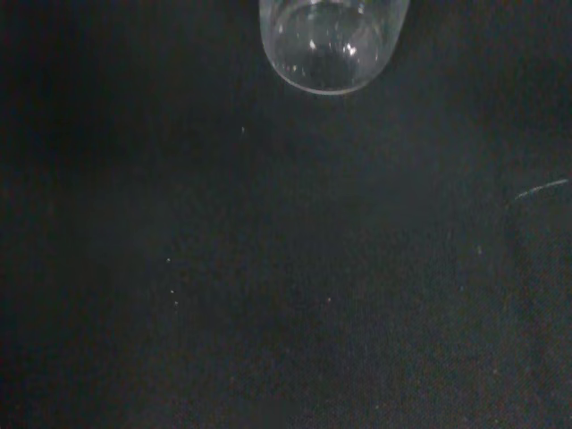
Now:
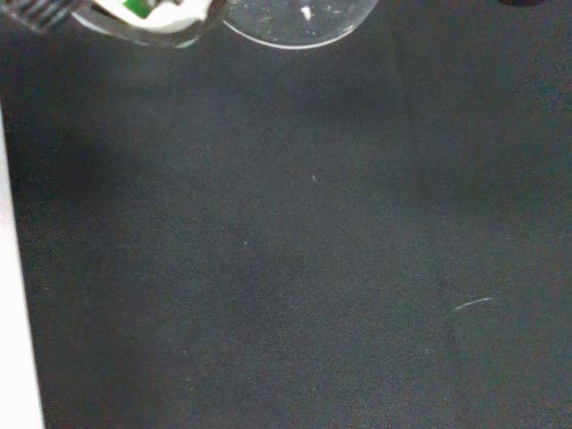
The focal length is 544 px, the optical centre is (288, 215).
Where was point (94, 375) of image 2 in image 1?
[66, 288]
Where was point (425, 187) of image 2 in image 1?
[481, 45]
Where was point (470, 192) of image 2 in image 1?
[542, 48]
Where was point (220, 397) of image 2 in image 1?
[217, 310]
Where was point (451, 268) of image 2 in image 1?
[515, 145]
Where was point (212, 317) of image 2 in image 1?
[206, 218]
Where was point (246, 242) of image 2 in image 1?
[247, 127]
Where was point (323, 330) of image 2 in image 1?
[345, 228]
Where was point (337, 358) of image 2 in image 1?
[362, 262]
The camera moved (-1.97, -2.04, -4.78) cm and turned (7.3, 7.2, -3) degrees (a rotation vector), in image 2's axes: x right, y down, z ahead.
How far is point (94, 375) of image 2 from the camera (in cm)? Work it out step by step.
Match in image 1: (66, 288)
Lens distortion: small
With the camera's turn undone = (66, 288) rotated by (-7.3, -7.2, 3) degrees = (-31, 353)
Shift in x = -31 - 94 = -125 px
Pixels from centre = -31 - 288 = -319 px
Depth = (focal length * move right - pixels from centre * move ahead) / shift = (544 * (-1.97) - (-319) * (-4.78)) / (-125) = (-1071.68 - 1524.82) / (-125) = -2596.5 / (-125) = 20.8 cm
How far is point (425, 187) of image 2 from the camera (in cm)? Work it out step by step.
Match in image 1: (481, 45)
Lens distortion: small
With the camera's turn undone = (481, 45) rotated by (-7.3, -7.2, 3) degrees = (409, 131)
Shift in y = 131 - 187 = -56 px
Pixels from centre = 131 - 215 = -84 px
Depth = (focal length * move down - pixels from centre * move ahead) / shift = (544 * (-2.04) - (-84) * (-4.78)) / (-56) = (-1109.76 - 401.52) / (-56) = -1511.28 / (-56) = 27.0 cm
